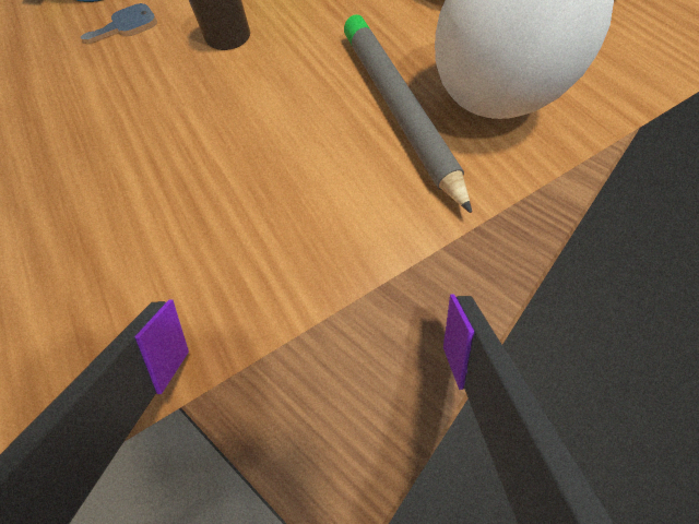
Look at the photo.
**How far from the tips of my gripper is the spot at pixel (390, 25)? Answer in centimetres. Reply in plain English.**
Around 18.8 cm, I'd say.

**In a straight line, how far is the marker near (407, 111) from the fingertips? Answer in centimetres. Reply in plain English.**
10.8 cm away.

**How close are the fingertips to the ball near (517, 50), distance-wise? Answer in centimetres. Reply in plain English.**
I estimate 12.2 cm.

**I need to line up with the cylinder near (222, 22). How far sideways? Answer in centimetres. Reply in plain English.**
About 5.7 cm to the left, I think.

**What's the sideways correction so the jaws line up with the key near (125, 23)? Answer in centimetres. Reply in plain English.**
Around 12.4 cm to the left.

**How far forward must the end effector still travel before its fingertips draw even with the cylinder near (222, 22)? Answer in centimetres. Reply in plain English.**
Close to 12.4 cm.

